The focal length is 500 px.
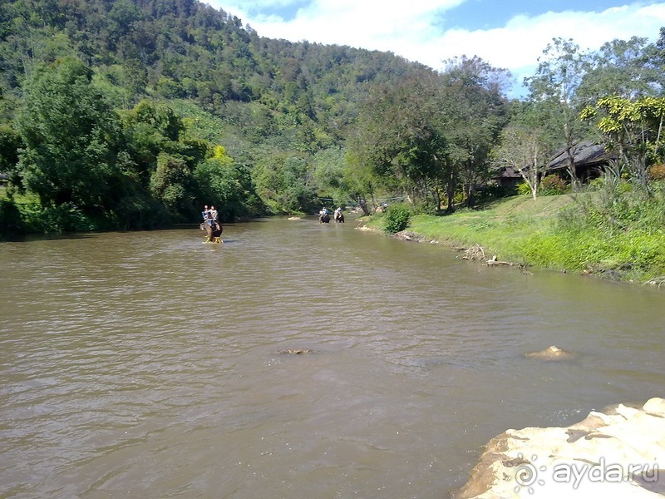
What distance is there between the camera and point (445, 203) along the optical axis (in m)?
44.6

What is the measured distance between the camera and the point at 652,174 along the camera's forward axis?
2409cm

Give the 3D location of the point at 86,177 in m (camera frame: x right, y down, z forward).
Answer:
(-17.08, -5.00, 34.78)

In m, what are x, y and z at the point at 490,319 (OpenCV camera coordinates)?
(3.45, 1.53, 10.88)

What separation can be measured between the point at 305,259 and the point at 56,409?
14921 mm

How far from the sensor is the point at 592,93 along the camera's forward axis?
1233 inches

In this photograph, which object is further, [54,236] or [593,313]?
[54,236]

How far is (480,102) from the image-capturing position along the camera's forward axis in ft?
143

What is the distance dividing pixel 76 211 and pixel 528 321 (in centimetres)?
3393

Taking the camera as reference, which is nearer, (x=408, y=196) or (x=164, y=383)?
(x=164, y=383)

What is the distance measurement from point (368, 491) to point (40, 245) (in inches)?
993

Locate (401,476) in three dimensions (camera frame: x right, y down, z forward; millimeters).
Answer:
(677, 2236, 4938)

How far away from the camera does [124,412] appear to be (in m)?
6.36

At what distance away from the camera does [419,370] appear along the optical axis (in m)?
7.82

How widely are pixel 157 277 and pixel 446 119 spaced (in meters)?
27.4

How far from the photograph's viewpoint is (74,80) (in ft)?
117

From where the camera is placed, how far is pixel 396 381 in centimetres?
738

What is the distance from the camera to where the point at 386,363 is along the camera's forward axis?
26.9 ft

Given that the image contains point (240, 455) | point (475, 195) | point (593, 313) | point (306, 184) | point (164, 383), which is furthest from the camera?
point (306, 184)

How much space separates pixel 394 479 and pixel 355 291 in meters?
9.36

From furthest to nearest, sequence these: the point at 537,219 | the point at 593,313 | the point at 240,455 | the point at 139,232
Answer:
the point at 139,232, the point at 537,219, the point at 593,313, the point at 240,455

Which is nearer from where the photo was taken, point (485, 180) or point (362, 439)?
point (362, 439)

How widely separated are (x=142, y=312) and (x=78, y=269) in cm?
771
